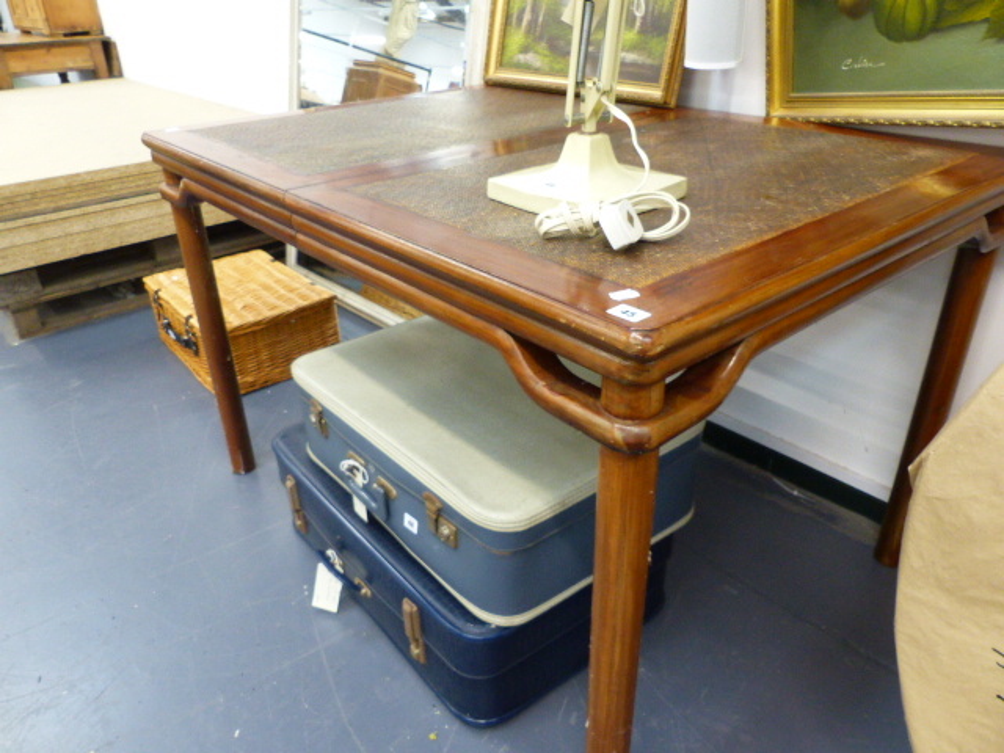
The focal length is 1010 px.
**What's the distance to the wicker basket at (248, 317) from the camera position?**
2.25 m.

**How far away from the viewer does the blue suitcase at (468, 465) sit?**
1.39 m.

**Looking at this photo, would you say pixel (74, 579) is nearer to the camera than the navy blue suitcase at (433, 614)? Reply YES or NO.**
NO.

